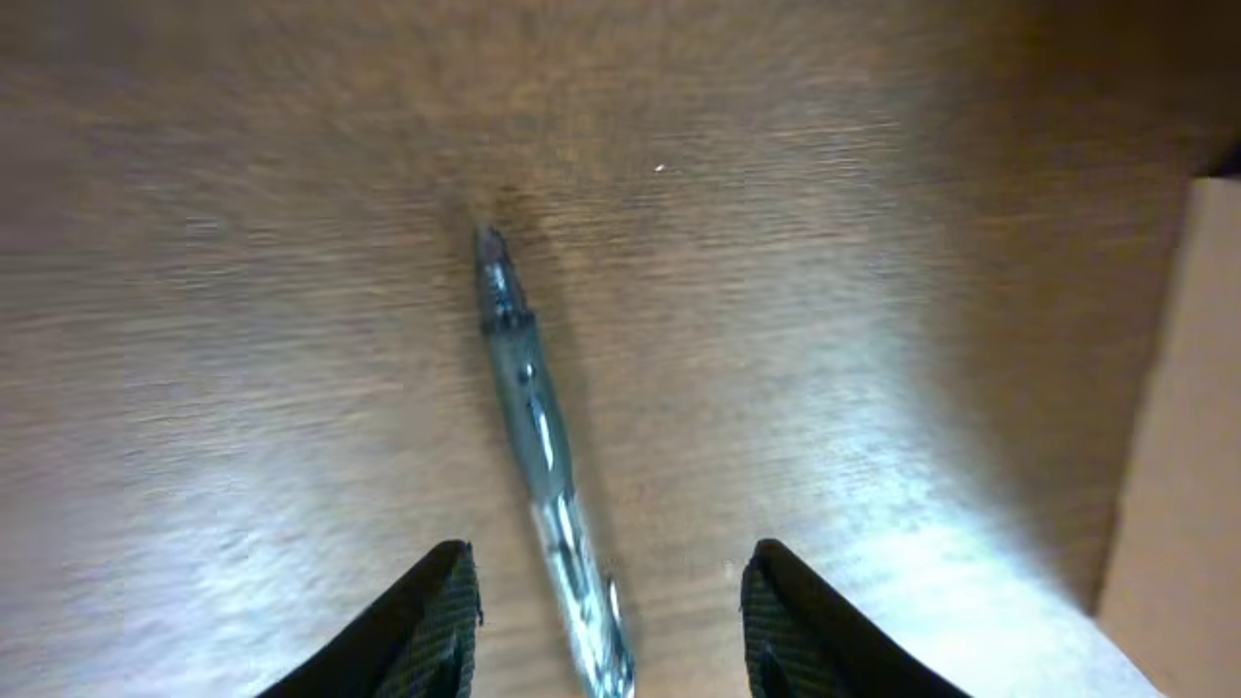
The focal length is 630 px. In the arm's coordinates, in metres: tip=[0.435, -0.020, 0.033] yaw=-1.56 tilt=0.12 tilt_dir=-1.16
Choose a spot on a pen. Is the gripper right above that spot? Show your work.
Pen: pixel (528, 419)
Where the gripper would land: (596, 423)
Offset right in the image ≈ -0.014 m
Offset up in the image ≈ 0.005 m
Image right, in the arm's axes = (cos(yaw), sin(yaw)) = (cos(-1.56), sin(-1.56)) = (0.011, -1.000)
Image up, in the arm's axes = (-sin(yaw), cos(yaw)) = (1.000, 0.011)
Move = offset right × image right + offset up × image up = -0.014 × (0.011, -1.000) + 0.005 × (1.000, 0.011) = (0.005, 0.014) m
Target = tip + move = (0.435, -0.020) + (0.005, 0.014) = (0.440, -0.006) m
Distance to move = √(0.005² + 0.014²) = 0.015 m
Lined up (within 0.02 m)? 0.015 < 0.02, so yes
